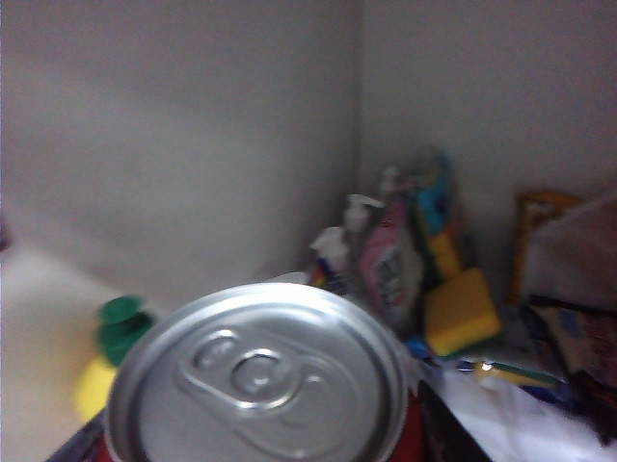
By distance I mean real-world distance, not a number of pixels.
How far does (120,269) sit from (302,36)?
235 millimetres

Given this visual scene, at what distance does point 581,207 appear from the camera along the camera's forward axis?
0.390 meters

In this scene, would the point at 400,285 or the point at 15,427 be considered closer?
the point at 15,427

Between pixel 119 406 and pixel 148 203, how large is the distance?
171 mm

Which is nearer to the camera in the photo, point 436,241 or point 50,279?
point 50,279

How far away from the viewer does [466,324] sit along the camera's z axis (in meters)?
0.357

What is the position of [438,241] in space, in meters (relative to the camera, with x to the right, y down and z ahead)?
(0.116, 0.011, 0.409)

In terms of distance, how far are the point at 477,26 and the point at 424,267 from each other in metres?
0.232

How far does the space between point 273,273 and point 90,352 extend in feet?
0.579

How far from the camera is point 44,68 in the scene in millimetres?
181

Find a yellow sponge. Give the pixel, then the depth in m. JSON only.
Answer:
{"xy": [462, 313], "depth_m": 0.370}

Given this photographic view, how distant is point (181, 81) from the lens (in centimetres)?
24.7

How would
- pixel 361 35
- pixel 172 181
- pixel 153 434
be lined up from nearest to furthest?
pixel 153 434
pixel 172 181
pixel 361 35

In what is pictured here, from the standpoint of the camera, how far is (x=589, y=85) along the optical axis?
39.2 cm

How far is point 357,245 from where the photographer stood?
1.264ft

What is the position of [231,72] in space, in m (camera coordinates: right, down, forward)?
(-0.053, -0.102, 0.285)

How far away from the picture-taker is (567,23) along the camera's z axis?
38.4cm

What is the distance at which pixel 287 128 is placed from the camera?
36.0cm
